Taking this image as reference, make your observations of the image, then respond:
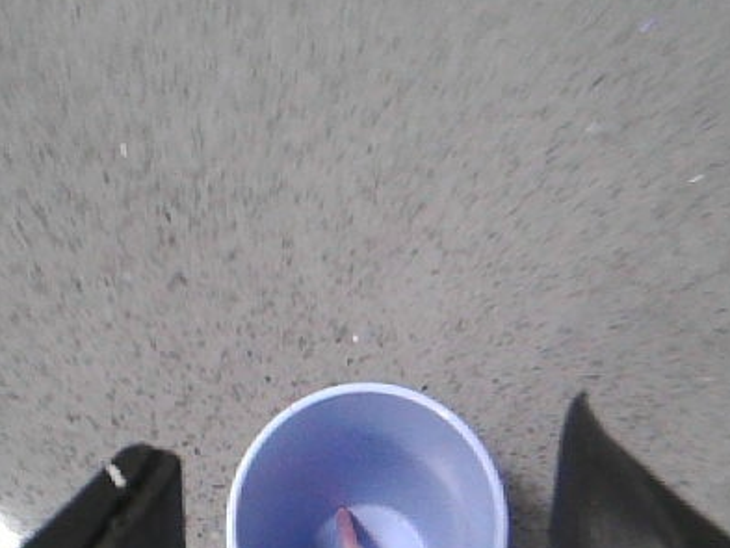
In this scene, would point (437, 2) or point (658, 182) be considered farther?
point (437, 2)

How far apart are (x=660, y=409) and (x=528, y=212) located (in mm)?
103

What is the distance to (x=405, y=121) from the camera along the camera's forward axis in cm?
44.1

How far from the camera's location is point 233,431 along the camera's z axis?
37.6cm

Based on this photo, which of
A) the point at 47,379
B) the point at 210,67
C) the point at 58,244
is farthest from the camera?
the point at 210,67

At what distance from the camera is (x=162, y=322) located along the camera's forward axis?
0.395m

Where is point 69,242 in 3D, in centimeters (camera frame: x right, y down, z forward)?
(-13.3, -1.4, 41.2)

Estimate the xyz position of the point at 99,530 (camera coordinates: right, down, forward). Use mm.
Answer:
(-26, 25, 90)

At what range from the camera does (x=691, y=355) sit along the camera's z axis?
39.2cm

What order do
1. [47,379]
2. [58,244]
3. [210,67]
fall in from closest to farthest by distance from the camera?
[47,379]
[58,244]
[210,67]

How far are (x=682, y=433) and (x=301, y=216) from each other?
18.7cm

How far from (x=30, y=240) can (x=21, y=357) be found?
56 millimetres

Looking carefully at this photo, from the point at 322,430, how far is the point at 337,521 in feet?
0.262

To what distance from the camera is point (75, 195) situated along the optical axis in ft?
1.383

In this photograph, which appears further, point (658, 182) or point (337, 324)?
point (658, 182)

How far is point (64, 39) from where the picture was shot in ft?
1.511

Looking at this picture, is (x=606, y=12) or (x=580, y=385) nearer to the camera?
(x=580, y=385)

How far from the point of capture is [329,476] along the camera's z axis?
32.3 centimetres

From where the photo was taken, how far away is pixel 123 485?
0.325ft

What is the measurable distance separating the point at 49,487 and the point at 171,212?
130 mm

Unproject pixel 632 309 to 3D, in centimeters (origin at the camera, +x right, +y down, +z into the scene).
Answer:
(11.6, 1.5, 40.0)

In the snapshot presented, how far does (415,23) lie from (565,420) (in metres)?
0.217

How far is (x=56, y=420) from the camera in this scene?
0.377 m
